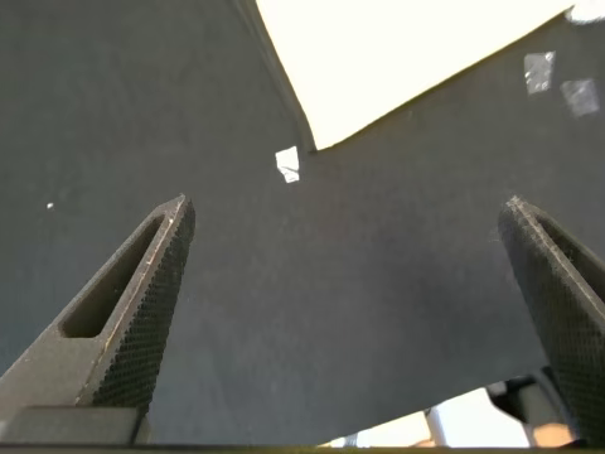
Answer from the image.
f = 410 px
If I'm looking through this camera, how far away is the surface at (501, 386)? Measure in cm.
32.5 centimeters
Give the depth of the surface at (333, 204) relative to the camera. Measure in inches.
13.0 inches
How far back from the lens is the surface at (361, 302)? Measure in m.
0.333 meters
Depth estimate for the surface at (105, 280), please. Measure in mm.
91 millimeters
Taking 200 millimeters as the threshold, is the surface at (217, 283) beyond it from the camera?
yes
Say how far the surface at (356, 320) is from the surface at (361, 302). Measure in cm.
1.6 centimeters
